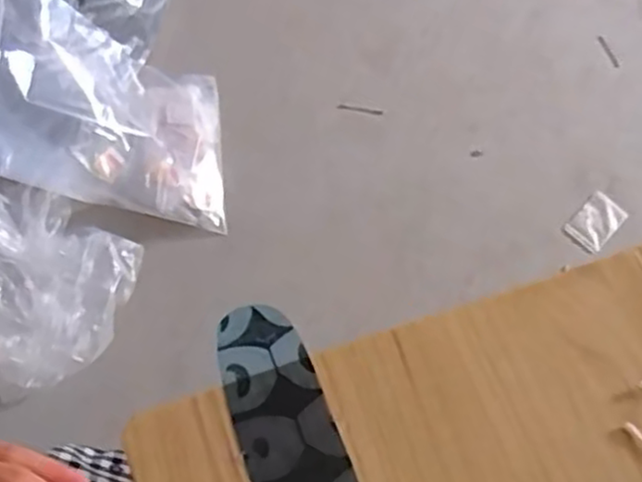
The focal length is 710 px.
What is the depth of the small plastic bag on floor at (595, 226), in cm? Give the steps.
Opposite edges: (614, 201), (575, 244)
Actual size ≈ 9.3 cm
Size in the image = √((614 - 575)² + (244 - 201)²) = 58 px
Depth = focal length · actual size / size in the image = 710 · 9.3 / 58 = 113.8 cm
